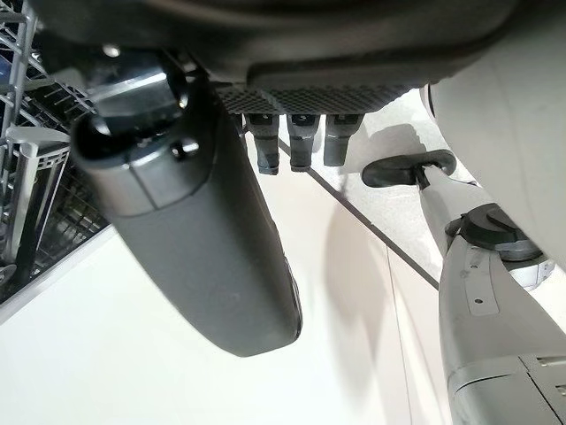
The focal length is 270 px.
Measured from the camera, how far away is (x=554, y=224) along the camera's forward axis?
0.089 meters

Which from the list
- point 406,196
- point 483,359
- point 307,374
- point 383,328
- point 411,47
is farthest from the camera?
point 406,196

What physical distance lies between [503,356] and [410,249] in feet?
2.171

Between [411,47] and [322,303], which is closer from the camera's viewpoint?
[411,47]

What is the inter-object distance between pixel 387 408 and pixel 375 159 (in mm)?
561

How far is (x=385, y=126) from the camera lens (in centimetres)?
67.5

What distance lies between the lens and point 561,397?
0.576 feet

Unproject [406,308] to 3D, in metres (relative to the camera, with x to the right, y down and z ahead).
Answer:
(0.273, 0.195, 0.600)

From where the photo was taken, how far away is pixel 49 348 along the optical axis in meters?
0.197

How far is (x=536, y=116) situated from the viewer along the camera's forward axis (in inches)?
2.94

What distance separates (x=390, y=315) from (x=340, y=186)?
0.390m

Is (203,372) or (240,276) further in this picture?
(203,372)

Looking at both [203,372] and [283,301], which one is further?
[203,372]

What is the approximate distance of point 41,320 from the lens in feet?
0.676

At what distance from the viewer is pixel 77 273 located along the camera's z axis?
0.246m

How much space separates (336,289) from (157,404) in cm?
33.9

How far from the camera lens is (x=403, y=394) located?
1.353 ft

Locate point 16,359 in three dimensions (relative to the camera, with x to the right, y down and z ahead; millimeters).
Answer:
(-184, 96, 182)

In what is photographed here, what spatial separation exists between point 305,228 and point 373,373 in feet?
0.908

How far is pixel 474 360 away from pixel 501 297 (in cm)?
6.9

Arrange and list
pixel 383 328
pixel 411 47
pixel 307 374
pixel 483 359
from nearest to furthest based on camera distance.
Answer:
pixel 411 47, pixel 483 359, pixel 307 374, pixel 383 328

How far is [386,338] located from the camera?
1.577 ft

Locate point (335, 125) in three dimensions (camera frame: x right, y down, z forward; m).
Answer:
(0.024, -0.044, 0.125)
